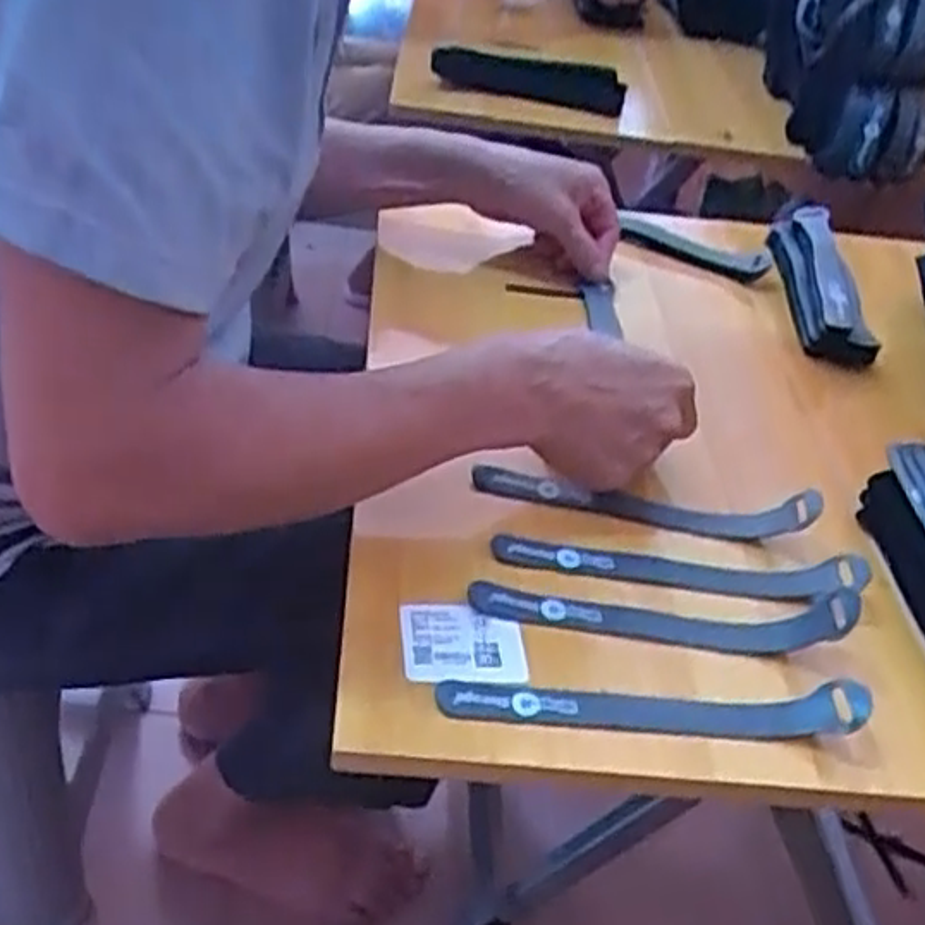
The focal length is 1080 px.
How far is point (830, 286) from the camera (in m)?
0.825
